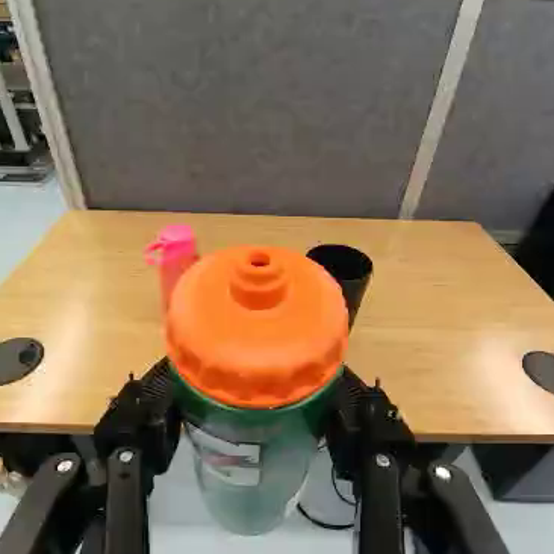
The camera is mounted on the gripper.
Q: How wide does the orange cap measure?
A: 63 millimeters.
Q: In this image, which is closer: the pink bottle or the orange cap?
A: The orange cap.
